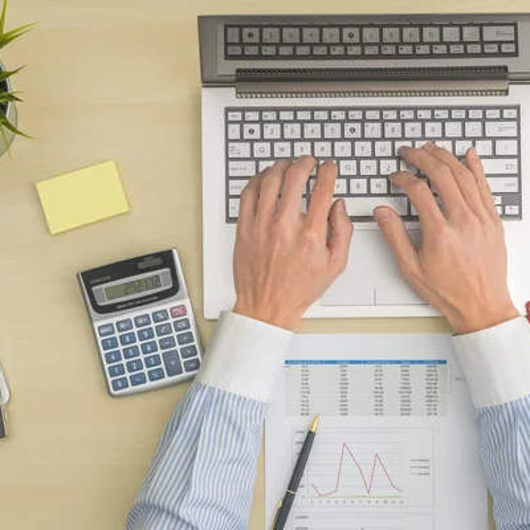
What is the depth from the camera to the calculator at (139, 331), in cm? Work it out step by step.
Opposite edges: (126, 259), (160, 387)
Real span across the view ≈ 15.7 cm
Span in the image = sqrt((160 - 126)^2 + (387 - 259)^2) = 132 px
Focal length ≈ 680 px
Depth = focal length * real span / span in the image = 680 * 15.7 / 132 = 80.9 cm
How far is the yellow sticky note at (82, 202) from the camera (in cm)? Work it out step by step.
Opposite edges: (42, 210), (123, 186)
Real span across the view ≈ 10.1 cm
Span in the image = sqrt((123 - 42)^2 + (210 - 186)^2) = 84 px
Depth = focal length * real span / span in the image = 680 * 10.1 / 84 = 81.8 cm
